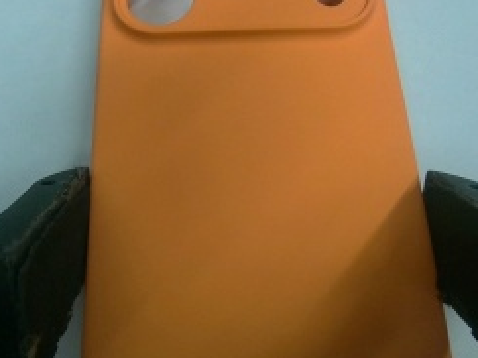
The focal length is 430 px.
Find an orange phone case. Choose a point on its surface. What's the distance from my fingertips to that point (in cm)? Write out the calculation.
Where the fingertips would meet: at (257, 191), depth ≈ 11.2 cm
Orange phone case: at (262, 299), depth ≈ 7.5 cm
Ahead = object depth - fingertip depth = 7.5 - 11.2 = -3.7 cm
Right of the fingertips ≈ -0.3 cm
Down from the fingertips ≈ 1.7 cm
Distance = √(ahead² + right² + down²) = √((-3.7)² + (-0.3)² + 1.7²) = 4.1 cm
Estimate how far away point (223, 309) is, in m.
0.075
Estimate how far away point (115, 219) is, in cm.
8.0
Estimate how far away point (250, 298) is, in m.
0.075
